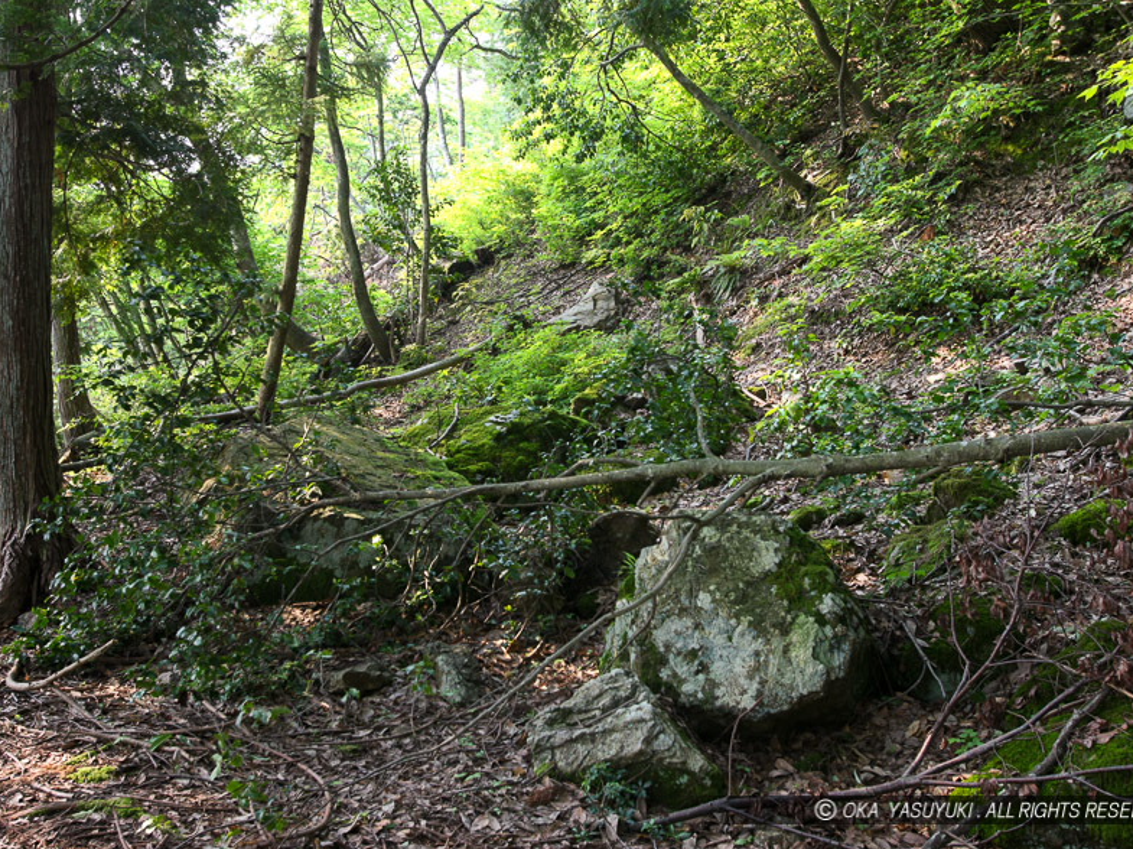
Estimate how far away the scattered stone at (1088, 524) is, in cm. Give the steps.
Edges: (1059, 534), (1114, 505)
Physical span ≈ 35.2 cm
Span in pixels = √((1114 − 1059)² + (534 − 505)²) = 62 px
Focal length ≈ 770 px
Depth = focal length × physical span ÷ span in pixels = 770 × 35.2 ÷ 62 = 437.2 cm
